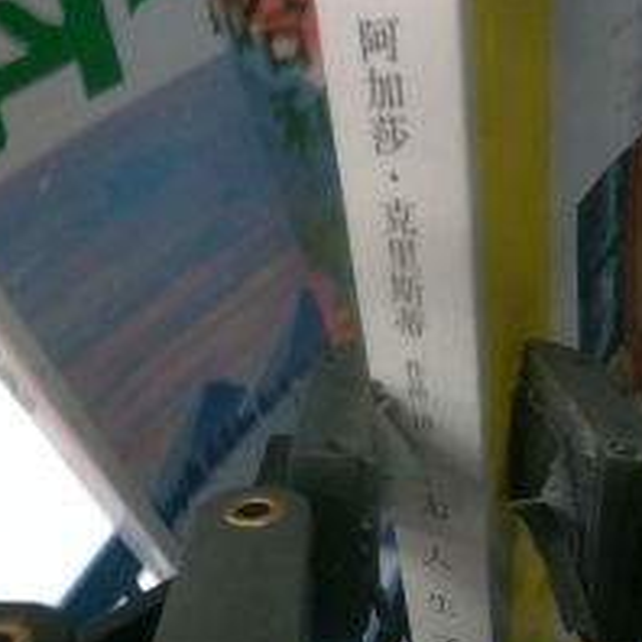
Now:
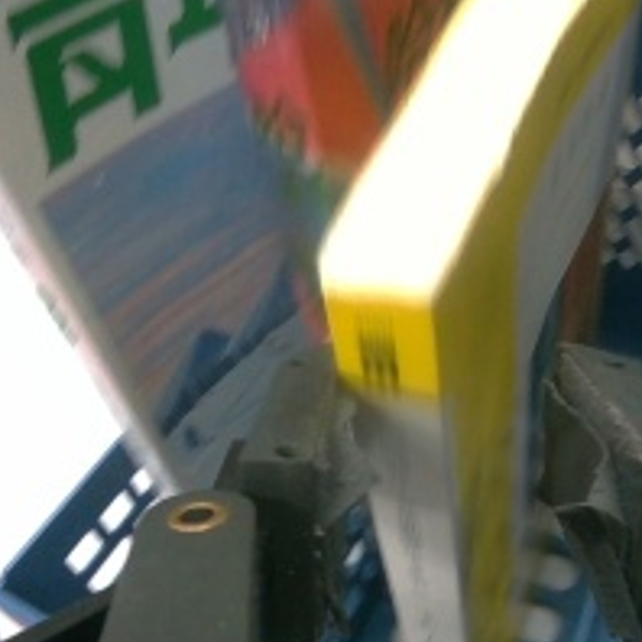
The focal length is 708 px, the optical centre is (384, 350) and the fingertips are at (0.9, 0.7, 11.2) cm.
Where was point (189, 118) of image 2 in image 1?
[164, 101]
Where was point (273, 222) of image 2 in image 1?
[288, 239]
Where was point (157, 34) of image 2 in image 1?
out of view
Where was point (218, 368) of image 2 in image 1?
[232, 431]
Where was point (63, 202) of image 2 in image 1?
out of view
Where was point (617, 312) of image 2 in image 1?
out of view
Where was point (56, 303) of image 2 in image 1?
out of view
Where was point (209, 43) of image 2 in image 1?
[182, 1]
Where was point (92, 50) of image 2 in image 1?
[14, 0]
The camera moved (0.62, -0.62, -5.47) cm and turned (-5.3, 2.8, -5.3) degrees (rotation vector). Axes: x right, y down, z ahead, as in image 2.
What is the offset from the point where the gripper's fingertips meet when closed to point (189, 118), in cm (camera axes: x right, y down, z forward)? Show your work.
Same point in image 1: (164, 101)
Lens distortion: small
Without the rotation = (164, 101) rotated by (5.3, -2.8, 5.3) degrees = (144, -2)
Shift in y = -2 − 118 = -120 px
Pixels from centre = -2 − 350 = -352 px
Depth = (focal length × move down − pixels from centre × move ahead) ÷ shift = (708 × (-0.62) − (-352) × (-5.47)) ÷ (-120) = (-438.96 − 1925.44) ÷ (-120) = -2364.4 ÷ (-120) = 19.7 cm
Right of the camera = (x − centre x) × depth ÷ focal length = (189 − 384) × 19.7 ÷ 708 = -5.4 cm
Down from the camera = (y − centre y) × depth ÷ focal length = (118 − 350) × 19.7 ÷ 708 = -6.5 cm
From the fingertips = (right, down, depth) − fingertips = (-5.4, -6.5, 19.7) − (0.9, 0.7, 11.2) = (-6.3, -7.2, 8.5) cm
Between the fingers? no
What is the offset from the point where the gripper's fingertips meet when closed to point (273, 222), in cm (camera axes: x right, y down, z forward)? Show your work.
Same point in image 1: (288, 239)
Lens distortion: small
Without the rotation = (288, 239) rotated by (5.3, -2.8, 5.3) degrees = (264, 159)
Shift in y = 159 − 222 = -63 px
Pixels from centre = 159 − 350 = -191 px
Depth = (focal length × move down − pixels from centre × move ahead) ÷ shift = (708 × (-0.62) − (-191) × (-5.47)) ÷ (-63) = (-438.96 − 1044.77) ÷ (-63) = -1483.73 ÷ (-63) = 23.6 cm
Right of the camera = (x − centre x) × depth ÷ focal length = (273 − 384) × 23.6 ÷ 708 = -3.7 cm
Down from the camera = (y − centre y) × depth ÷ focal length = (222 − 350) × 23.6 ÷ 708 = -4.3 cm
From the fingertips = (right, down, depth) − fingertips = (-3.7, -4.3, 23.6) − (0.9, 0.7, 11.2) = (-4.6, -5.0, 12.4) cm
Between the fingers? no
